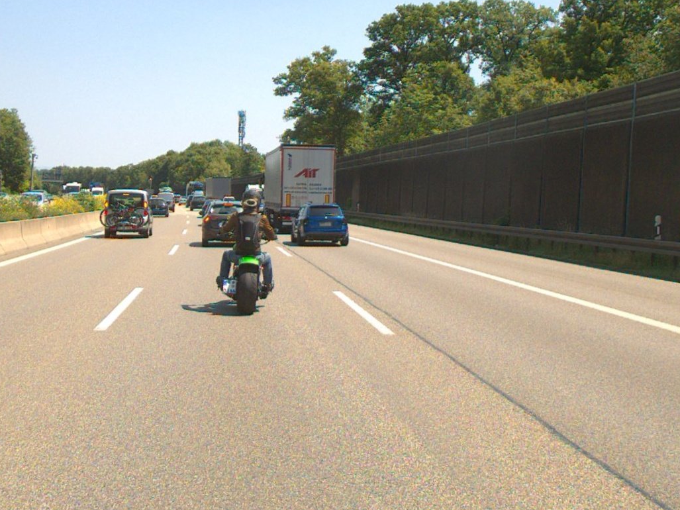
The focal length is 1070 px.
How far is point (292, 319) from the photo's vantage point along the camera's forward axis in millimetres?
13988

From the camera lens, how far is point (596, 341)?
40.5 ft

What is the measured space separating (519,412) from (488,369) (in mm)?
1939

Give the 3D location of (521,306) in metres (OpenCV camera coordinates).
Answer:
(2.67, 0.73, 16.14)

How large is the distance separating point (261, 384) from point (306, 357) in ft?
5.28

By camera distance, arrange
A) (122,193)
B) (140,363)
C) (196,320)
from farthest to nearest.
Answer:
(122,193), (196,320), (140,363)

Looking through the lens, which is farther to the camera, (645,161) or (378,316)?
(645,161)

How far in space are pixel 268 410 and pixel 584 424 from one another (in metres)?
2.24

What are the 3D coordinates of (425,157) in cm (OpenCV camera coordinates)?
(478, -523, 6026)

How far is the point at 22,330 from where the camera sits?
12.3 m

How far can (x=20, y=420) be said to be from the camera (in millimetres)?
7396

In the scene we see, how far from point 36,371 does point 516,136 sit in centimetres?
3590

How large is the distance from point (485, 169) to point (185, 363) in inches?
1525

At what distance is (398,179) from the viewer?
222 ft

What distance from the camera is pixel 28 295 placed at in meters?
16.9

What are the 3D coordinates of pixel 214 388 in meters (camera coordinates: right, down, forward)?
(-1.03, 1.04, 8.74)

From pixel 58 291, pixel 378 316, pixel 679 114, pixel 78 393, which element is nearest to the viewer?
pixel 78 393

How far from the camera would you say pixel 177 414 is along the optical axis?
25.0ft

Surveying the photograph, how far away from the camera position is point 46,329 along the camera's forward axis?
12362 mm

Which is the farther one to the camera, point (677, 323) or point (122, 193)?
point (122, 193)

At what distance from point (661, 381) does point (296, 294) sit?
893cm

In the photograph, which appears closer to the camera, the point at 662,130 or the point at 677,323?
the point at 677,323

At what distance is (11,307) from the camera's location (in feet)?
48.5
